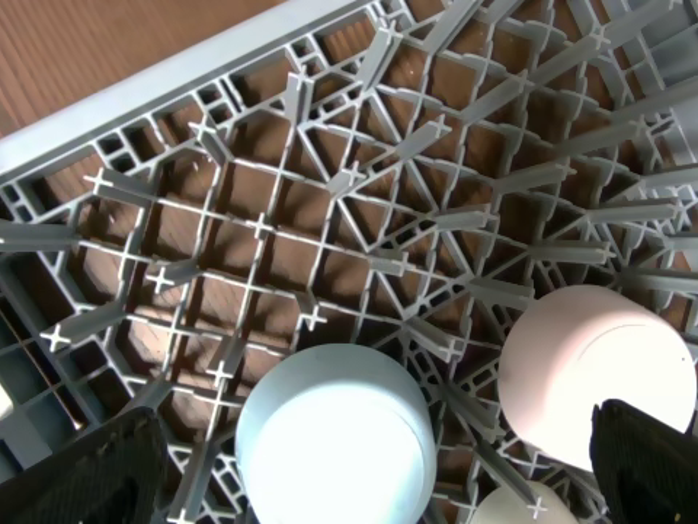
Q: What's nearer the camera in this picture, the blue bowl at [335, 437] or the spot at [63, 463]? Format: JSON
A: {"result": "spot at [63, 463]"}
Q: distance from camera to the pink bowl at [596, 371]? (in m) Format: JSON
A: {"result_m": 0.270}
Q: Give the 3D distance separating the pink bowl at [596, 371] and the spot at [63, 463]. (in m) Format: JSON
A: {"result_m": 0.276}
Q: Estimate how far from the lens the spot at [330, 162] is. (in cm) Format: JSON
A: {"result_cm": 33.2}
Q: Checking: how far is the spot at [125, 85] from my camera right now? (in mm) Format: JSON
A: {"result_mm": 292}
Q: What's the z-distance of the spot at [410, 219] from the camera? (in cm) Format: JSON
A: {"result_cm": 33.9}
